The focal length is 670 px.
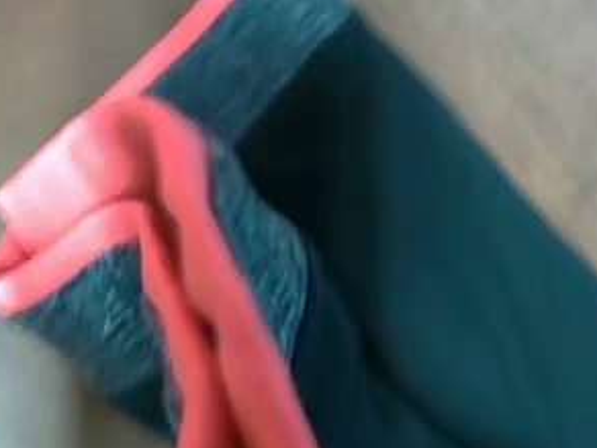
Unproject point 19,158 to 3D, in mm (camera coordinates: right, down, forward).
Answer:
(-94, -22, 218)

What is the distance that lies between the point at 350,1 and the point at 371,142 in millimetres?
60

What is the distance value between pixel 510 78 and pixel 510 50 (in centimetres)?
1.4

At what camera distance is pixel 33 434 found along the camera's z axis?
8.09 inches

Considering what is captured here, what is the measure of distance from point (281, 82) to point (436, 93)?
74 millimetres

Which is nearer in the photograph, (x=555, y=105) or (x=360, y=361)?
(x=360, y=361)

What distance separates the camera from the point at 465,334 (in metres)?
0.284

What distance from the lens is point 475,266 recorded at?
29.2 centimetres

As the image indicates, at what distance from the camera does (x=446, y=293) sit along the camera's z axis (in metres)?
0.283

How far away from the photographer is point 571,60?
13.29 inches

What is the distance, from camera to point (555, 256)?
1.026 feet

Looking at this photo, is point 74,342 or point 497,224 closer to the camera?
point 74,342

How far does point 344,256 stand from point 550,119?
0.131 meters

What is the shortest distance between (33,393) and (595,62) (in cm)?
30.1

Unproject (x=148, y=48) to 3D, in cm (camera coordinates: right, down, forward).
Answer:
(-5.6, -6.4, 24.4)

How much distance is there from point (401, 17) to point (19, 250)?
18.8 cm

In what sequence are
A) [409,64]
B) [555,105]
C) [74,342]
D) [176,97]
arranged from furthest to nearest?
[555,105], [409,64], [176,97], [74,342]

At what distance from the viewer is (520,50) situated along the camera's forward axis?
0.324 meters

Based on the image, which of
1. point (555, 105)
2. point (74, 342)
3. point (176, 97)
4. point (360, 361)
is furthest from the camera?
point (555, 105)

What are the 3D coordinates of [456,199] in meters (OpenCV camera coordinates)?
(0.067, -0.010, 0.295)

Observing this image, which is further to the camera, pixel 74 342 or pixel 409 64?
pixel 409 64

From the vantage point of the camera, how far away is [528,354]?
0.296 m

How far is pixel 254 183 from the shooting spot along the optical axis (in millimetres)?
254
